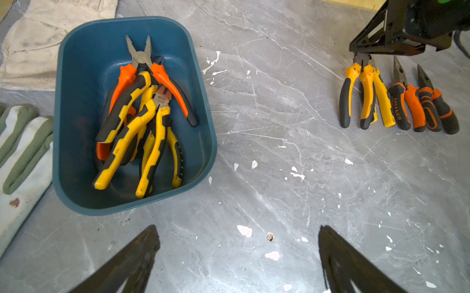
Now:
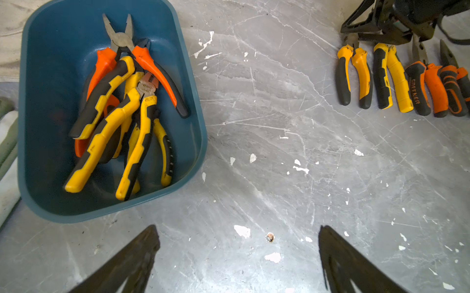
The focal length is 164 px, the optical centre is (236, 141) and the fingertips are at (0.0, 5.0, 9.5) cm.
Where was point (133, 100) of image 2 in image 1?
[150, 110]
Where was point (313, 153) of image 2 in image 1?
[308, 161]
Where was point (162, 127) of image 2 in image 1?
[174, 135]
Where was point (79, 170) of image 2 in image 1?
[106, 169]
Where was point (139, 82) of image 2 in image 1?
[155, 94]
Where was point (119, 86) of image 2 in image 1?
[137, 97]
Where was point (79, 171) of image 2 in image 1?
[106, 170]
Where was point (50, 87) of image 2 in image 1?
[78, 96]
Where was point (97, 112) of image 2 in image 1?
[120, 119]
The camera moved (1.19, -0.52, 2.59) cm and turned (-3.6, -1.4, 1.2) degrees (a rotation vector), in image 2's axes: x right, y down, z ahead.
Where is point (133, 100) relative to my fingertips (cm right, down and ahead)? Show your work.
Same point in image 1: (150, 110)
Lens distortion: small
With the camera's turn undone = (150, 110) rotated by (3.6, 1.4, -1.2) degrees = (153, 101)
Disparity in x = 153 - 133 = 20 px
Pixels from centre = 153 - 236 = -83 px
Depth = (focal length · move right - pixels from centre · move ahead) / disparity = (164 · 1.19 - (-83) · 2.59) / 20 = (195.16 - (-214.97)) / 20 = 410.13 / 20 = 20.5 cm
Right of the camera ≈ -12.9 cm
Down from the camera ≈ -4.8 cm
From the fingertips = (right, down, depth) - fingertips = (-12.9, -4.8, 20.5) - (0.0, 5.0, 9.5) = (-12.9, -9.8, 11.0) cm
If I closed now, would that point be between the fingertips? no
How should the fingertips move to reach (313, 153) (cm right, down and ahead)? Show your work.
Same point in image 1: (308, 161)
Lens distortion: small
With the camera's turn undone = (308, 161) rotated by (3.6, 1.4, -1.2) degrees = (313, 149)
Disparity in y = 149 - 153 = -4 px, too small to triangulate
Estimated depth ≈ 24.5 cm
Right of the camera ≈ 11.5 cm
Down from the camera ≈ 1.6 cm
From the fingertips = (right, down, depth) - fingertips = (11.5, 1.6, 24.5) - (0.0, 5.0, 9.5) = (11.5, -3.4, 15.0) cm
If I closed now, would that point be between the fingertips? no
